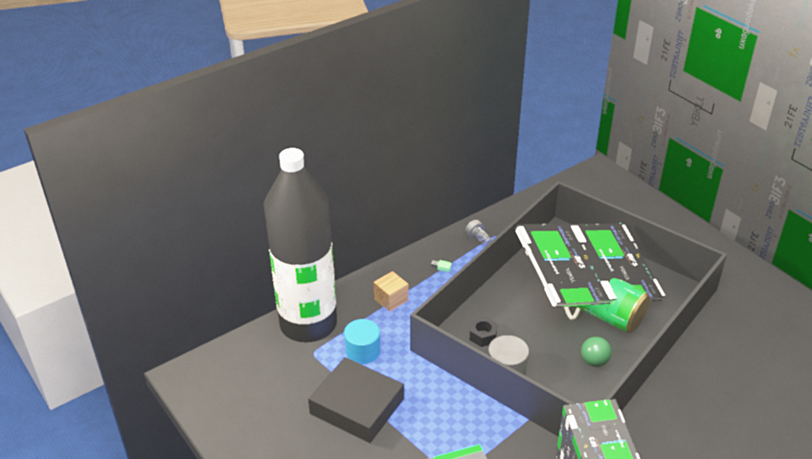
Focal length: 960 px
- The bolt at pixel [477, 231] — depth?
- It's roughly 1.59 m from the lens.
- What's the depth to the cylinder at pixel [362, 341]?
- Estimated at 1.37 m.
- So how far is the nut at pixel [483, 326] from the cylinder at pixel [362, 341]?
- Looks like 0.19 m.
